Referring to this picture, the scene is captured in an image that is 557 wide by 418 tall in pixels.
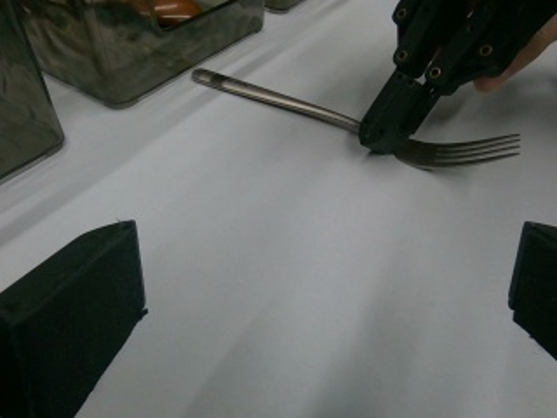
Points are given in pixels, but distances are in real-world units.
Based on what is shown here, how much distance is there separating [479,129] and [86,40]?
0.231 meters

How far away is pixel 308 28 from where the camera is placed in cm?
30.9

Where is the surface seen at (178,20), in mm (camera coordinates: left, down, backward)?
(61, -115, -231)

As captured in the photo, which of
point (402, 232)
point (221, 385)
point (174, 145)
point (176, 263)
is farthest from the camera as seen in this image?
point (174, 145)

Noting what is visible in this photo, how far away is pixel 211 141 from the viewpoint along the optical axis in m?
0.205

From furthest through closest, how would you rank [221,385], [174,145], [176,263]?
[174,145] → [176,263] → [221,385]

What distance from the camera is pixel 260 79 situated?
252mm

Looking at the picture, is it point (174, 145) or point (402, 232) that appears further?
point (174, 145)

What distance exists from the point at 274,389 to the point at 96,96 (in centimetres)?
18.2

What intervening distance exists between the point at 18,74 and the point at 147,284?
0.102 metres

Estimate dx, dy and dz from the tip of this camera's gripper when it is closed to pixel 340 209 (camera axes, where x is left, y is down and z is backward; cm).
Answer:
(-1.6, -0.7, -6.8)

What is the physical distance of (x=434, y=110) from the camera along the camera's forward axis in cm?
24.5

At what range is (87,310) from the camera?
7.0 cm

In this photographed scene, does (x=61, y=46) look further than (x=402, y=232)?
Yes

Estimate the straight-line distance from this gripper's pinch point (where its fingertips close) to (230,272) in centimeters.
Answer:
5.6

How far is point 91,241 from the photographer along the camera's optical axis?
0.254ft

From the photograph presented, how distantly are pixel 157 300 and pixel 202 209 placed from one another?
0.047m

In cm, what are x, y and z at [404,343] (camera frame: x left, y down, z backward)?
(-4.8, 5.1, -14.0)

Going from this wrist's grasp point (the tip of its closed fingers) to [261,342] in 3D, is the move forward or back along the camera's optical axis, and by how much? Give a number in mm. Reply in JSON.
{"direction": "forward", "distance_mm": 23}

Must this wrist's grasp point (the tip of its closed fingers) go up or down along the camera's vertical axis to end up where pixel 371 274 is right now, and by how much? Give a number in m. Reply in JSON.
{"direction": "down", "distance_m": 0.020}

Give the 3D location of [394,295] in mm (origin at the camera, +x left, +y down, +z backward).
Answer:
(-48, 36, -154)

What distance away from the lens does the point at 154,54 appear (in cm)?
21.5

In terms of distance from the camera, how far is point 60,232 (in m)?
0.159

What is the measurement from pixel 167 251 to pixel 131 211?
0.093 feet

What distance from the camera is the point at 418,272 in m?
0.162

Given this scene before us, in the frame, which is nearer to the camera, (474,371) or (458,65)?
(474,371)

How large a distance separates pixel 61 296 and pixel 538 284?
0.090 meters
